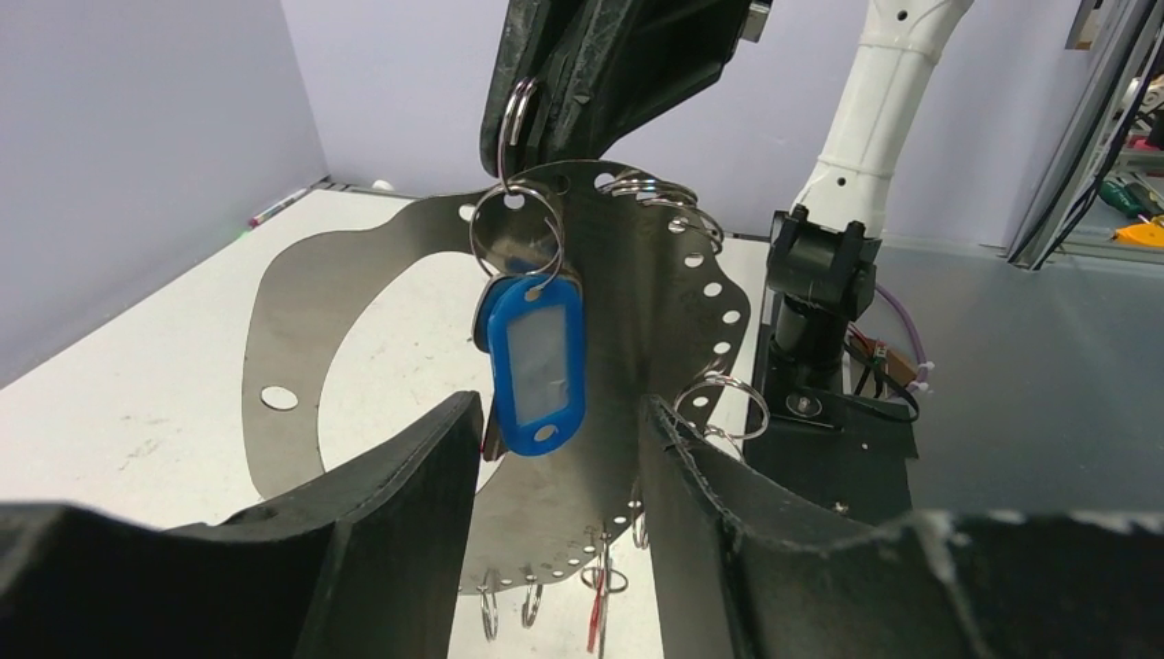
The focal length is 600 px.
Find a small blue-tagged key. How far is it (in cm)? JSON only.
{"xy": [536, 321], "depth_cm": 12.1}
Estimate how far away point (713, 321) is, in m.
0.136
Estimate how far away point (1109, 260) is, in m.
0.719
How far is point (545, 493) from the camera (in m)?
0.171
